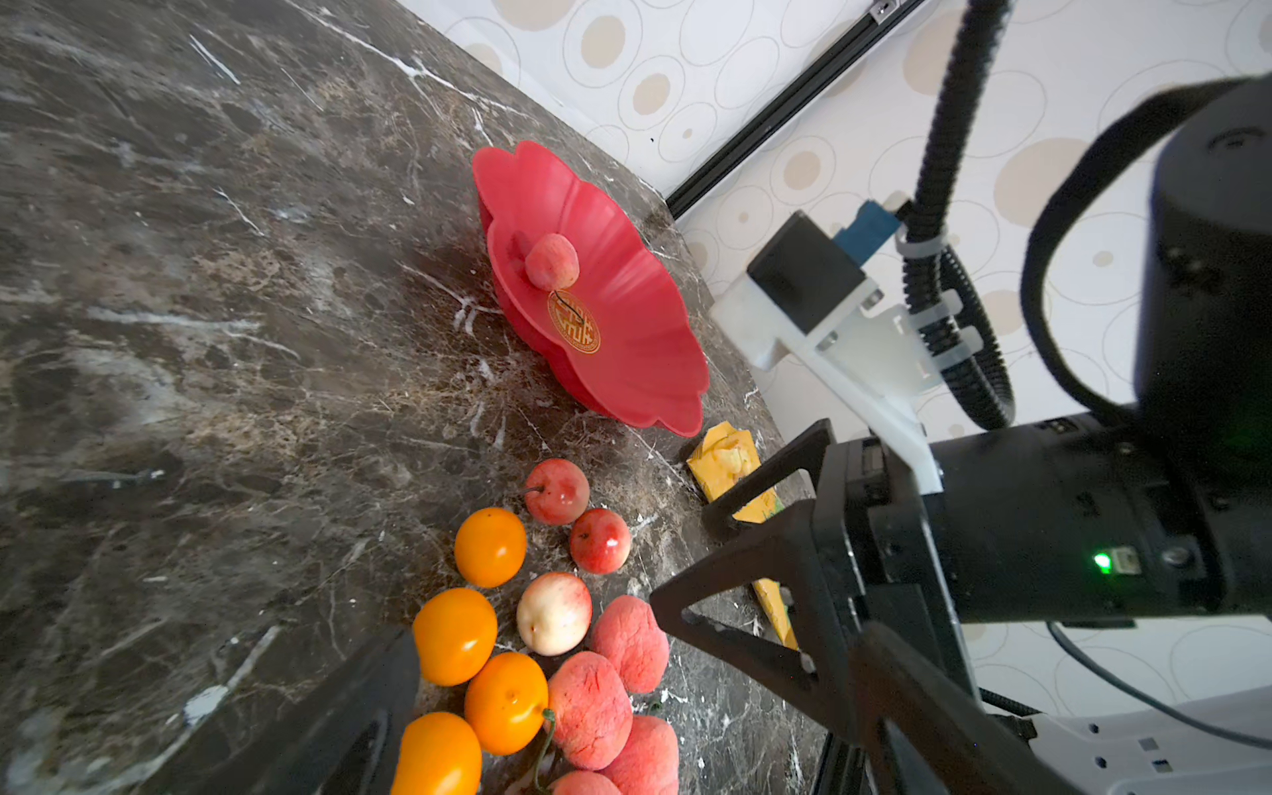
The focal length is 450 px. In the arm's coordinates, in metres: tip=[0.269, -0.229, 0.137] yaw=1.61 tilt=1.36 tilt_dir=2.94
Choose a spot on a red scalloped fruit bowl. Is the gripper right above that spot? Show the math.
Red scalloped fruit bowl: at (616, 340)
Where the gripper would land: (359, 736)
Error right in the image ≈ 0.112 m
Error up in the image ≈ 0.301 m
Image right, in the arm's axes = (cos(yaw), sin(yaw)) = (cos(1.61), sin(1.61)) = (-0.039, 0.999)
Image up, in the arm's axes = (-sin(yaw), cos(yaw)) = (-0.999, -0.039)
Move = error right * image right + error up * image up = 0.112 * (-0.039, 0.999) + 0.301 * (-0.999, -0.039) = (-0.305, 0.100) m
Target = tip + move = (0.269, -0.229) + (-0.305, 0.100) = (-0.036, -0.129) m
Length of the move = sqrt((-0.305)^2 + 0.100^2) = 0.321 m
Lined up (within 0.02 m)? 0.321 >= 0.02, so no
